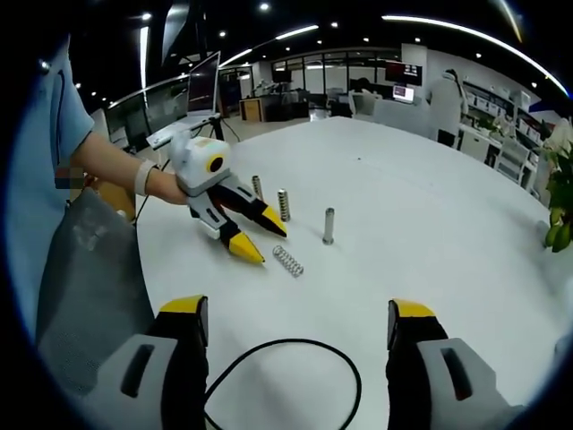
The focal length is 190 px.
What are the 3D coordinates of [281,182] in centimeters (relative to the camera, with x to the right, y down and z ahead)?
(-3.0, -8.2, 42.5)

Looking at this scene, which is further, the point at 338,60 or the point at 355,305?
the point at 338,60

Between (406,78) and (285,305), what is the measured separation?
3.379m

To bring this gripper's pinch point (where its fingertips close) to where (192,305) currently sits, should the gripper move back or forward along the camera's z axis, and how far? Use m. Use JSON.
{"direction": "back", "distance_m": 0.039}

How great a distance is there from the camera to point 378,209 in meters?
0.329

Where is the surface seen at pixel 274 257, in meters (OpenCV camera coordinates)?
(-0.029, 0.055, 0.262)

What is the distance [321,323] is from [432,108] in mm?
2509

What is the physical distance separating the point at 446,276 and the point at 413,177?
30.3cm

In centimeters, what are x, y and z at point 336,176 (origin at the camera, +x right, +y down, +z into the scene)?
(9.8, -10.1, 43.4)

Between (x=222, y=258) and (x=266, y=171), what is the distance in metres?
0.283

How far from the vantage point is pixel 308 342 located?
16.6 centimetres

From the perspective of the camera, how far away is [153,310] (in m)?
0.189

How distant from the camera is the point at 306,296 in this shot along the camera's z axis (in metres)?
0.211

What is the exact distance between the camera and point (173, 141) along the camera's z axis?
7.26 inches

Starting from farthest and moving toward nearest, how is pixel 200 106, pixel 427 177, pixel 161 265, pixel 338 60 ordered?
pixel 338 60, pixel 200 106, pixel 427 177, pixel 161 265

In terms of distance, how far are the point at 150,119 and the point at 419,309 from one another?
6646 millimetres

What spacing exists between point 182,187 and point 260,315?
0.652 feet

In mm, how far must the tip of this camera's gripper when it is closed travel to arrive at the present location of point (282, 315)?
85

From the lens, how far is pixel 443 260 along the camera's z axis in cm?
22.3

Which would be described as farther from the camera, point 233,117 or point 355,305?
point 233,117

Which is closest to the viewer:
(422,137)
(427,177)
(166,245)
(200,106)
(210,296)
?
(210,296)

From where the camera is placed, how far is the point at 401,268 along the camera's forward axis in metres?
0.226

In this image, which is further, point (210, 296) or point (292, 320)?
point (210, 296)

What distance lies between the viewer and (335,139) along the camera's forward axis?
672 millimetres

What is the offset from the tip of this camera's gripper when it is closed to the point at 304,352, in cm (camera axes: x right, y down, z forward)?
(0.6, 7.5, 3.3)

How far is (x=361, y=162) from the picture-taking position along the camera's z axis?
49.1 cm

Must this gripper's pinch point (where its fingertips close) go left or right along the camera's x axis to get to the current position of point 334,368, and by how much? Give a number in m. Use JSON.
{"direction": "right", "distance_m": 0.035}
